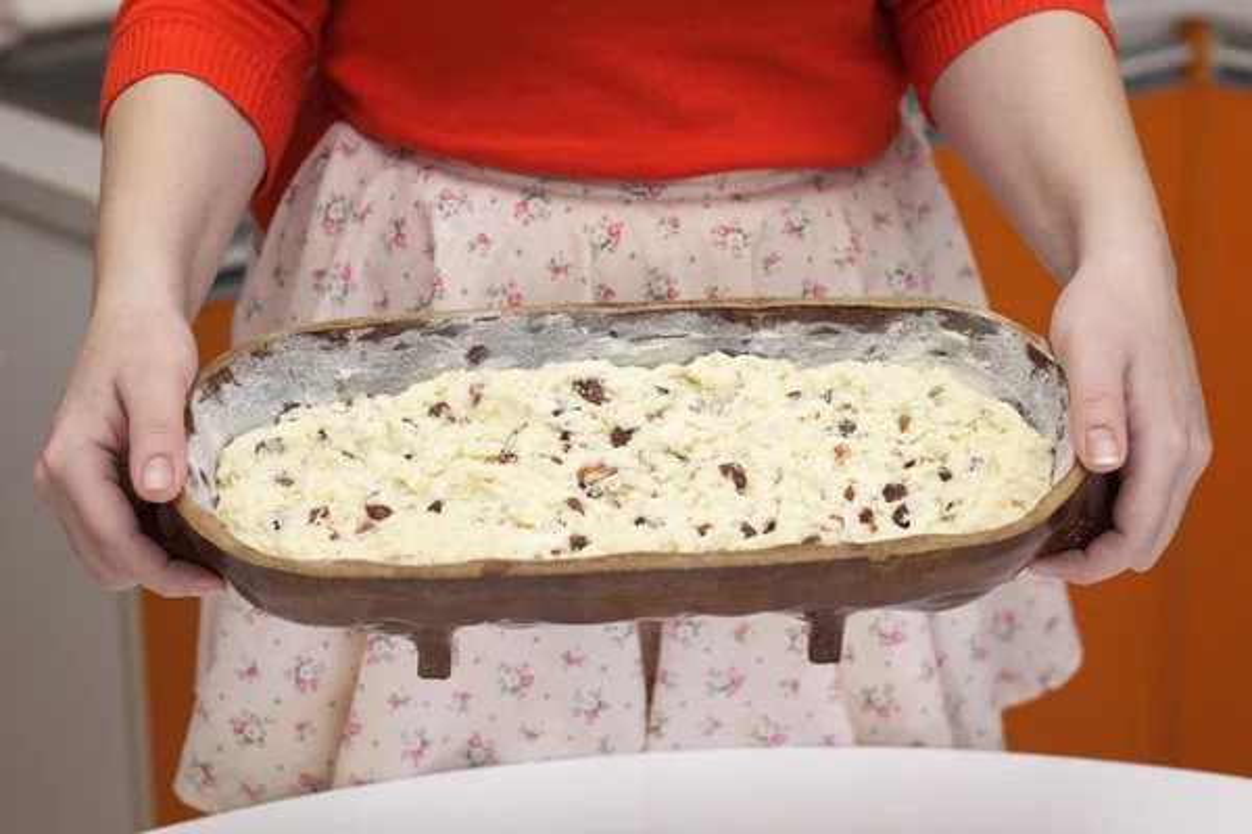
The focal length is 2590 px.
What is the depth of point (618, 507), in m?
1.180
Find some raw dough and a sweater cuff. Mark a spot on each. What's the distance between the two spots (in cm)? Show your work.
Raw dough: at (635, 461), depth ≈ 120.3 cm
Sweater cuff: at (211, 69), depth ≈ 131.2 cm
Difference in the image plane ≈ 29.0 cm
Depth difference = 131.2 − 120.3 = 10.9 cm
Straight-line distance = √(difference in the image plane² + depth difference²) = √(29.0² + 10.9²) = 31.0 cm
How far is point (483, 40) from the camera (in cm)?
133.8
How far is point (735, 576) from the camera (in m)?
1.052
